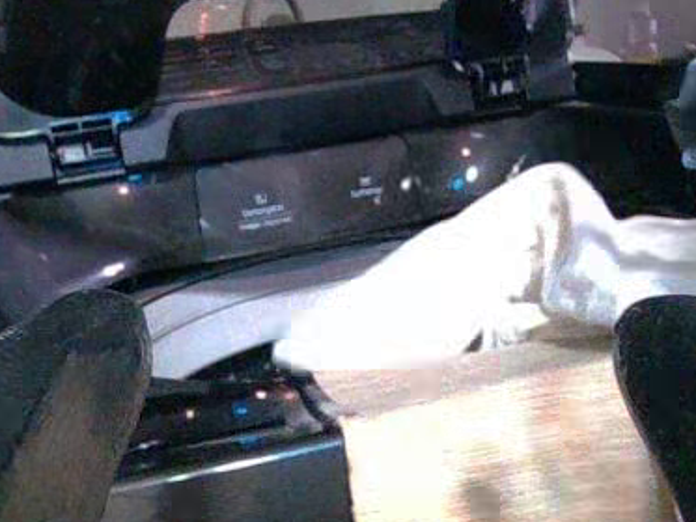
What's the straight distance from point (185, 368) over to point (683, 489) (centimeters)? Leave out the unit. 55.1
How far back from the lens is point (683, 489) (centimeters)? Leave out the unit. 9.0
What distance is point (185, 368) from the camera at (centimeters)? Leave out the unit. 61.0
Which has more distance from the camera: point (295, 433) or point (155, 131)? point (155, 131)
